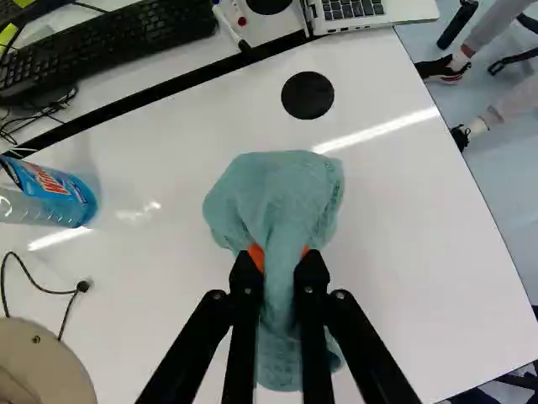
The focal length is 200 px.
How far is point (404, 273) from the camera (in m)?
0.298
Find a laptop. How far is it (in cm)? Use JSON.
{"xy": [329, 16], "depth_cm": 34.2}
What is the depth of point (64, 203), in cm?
29.1
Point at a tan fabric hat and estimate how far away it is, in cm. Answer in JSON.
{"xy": [55, 365], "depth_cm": 29.8}
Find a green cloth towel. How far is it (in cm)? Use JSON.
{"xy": [275, 199], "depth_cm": 13.1}
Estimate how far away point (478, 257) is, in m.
0.295
